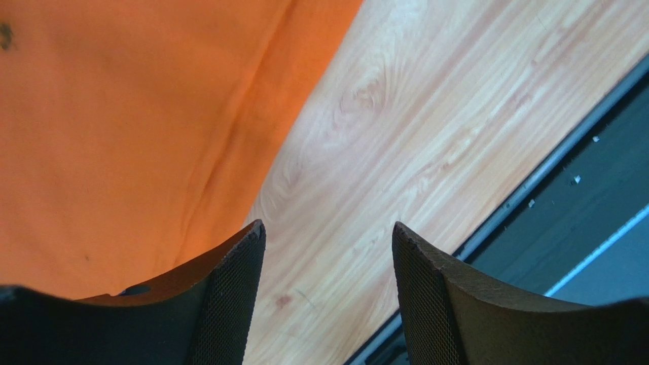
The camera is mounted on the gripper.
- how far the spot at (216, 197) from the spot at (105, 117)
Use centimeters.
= 8.1
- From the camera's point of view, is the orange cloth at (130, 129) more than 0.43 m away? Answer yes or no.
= no
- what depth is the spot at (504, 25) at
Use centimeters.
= 21.1
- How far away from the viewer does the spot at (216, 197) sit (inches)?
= 9.0
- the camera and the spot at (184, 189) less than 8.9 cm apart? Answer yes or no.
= no
